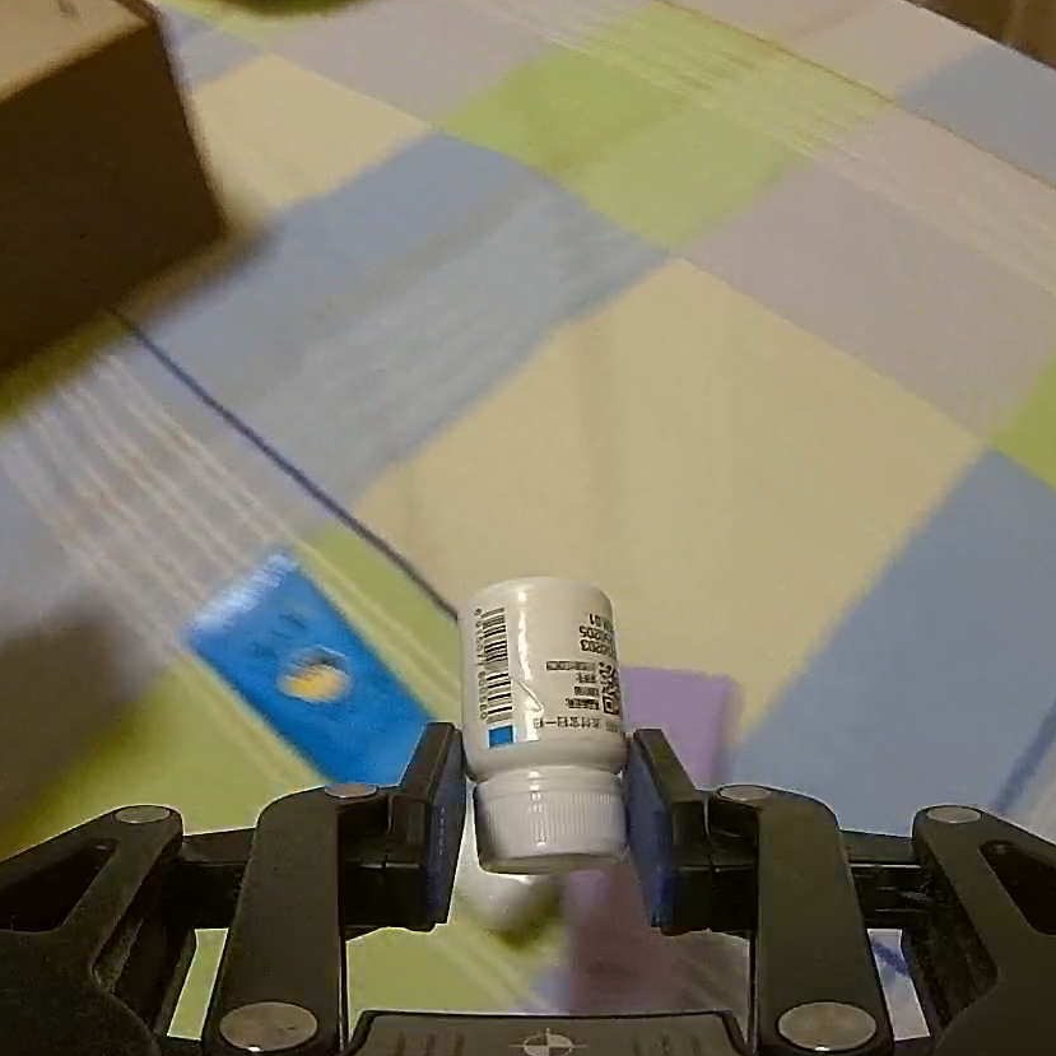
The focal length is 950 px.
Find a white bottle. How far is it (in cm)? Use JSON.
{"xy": [542, 712], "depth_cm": 14.0}
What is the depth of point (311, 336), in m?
0.36
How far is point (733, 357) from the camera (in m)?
0.34
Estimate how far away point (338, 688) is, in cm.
27.1
